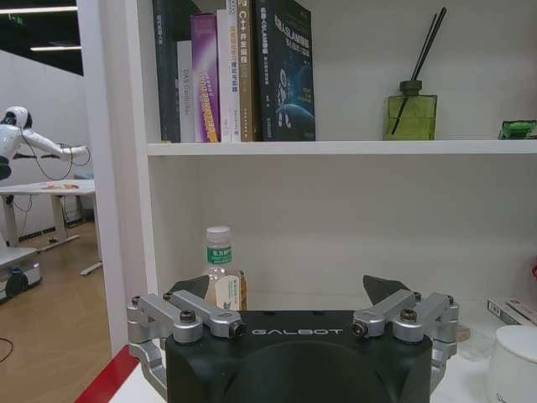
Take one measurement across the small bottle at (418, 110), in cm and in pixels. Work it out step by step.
True size ≈ 9.0 cm
Edges: (388, 109), (435, 112)
Apparent size = sqrt((435 - 388)^2 + (112 - 109)^2) = 47 px
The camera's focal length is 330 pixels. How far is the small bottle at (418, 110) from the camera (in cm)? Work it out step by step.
Depth = focal length * true size / apparent size = 330 * 9.0 / 47 = 63.2 cm
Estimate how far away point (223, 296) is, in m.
0.547
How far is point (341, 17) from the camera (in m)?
0.655
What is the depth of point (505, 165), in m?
0.672
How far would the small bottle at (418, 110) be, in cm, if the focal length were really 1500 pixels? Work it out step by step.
Depth = focal length * true size / apparent size = 1500 * 9.0 / 47 = 287.2 cm
